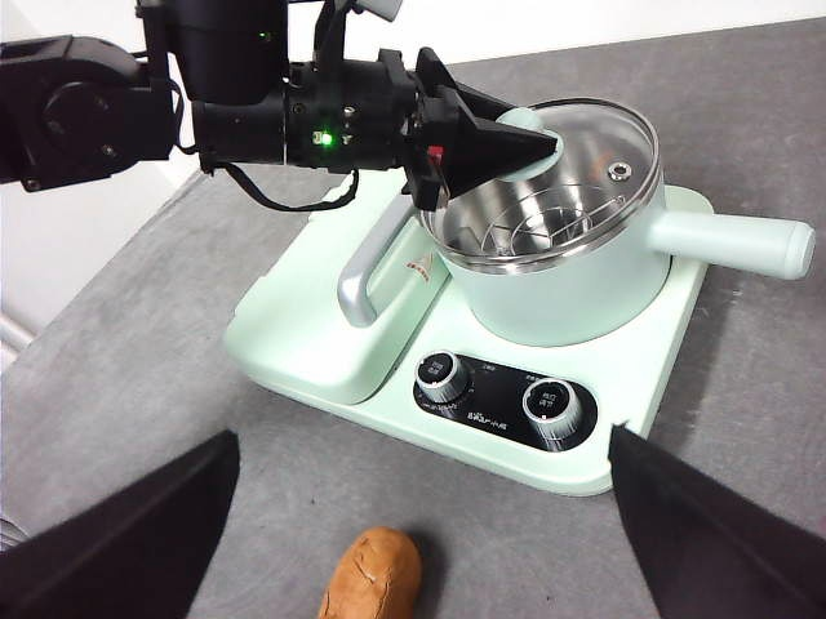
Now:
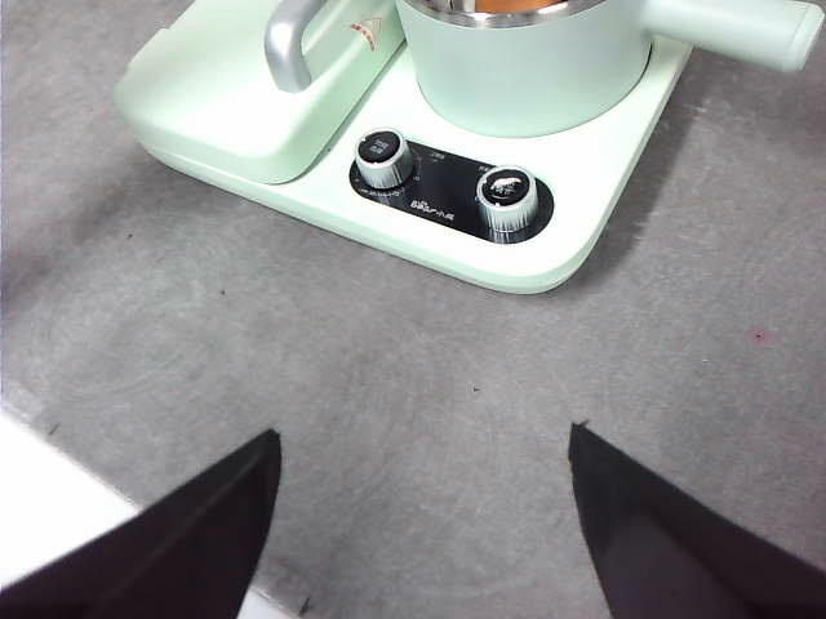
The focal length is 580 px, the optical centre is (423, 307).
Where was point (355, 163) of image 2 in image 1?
[416, 383]
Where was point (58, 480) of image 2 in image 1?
out of view
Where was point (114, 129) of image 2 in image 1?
[225, 354]
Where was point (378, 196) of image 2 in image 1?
[439, 409]
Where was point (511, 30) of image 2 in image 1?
[538, 273]
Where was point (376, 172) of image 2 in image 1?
[434, 390]
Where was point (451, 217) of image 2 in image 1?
[504, 426]
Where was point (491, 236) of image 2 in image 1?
[543, 444]
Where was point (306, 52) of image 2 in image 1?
[371, 293]
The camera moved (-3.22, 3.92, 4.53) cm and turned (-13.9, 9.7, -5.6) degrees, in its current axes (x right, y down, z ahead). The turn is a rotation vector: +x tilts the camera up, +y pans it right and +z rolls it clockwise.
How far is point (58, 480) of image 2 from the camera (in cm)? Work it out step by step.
In image 1: out of view, so can't triangulate
Depth by eye ≈ 37.6 cm
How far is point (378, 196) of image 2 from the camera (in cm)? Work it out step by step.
In image 1: (439, 409)
Lens distortion: small
With the camera's turn undone = (439, 409) rotated by (13.9, -9.7, 5.6) degrees = (337, 264)
Shift in y = 264 − 196 = 68 px
Pixels from centre = 264 − 307 = -43 px
Depth = (focal length × move down − pixels from centre × move ahead) ÷ shift = (580 × 3.92 − (-43) × 4.53) ÷ 68 = (2273.6 − (-194.79)) ÷ 68 = 2468.39 ÷ 68 = 36.3 cm
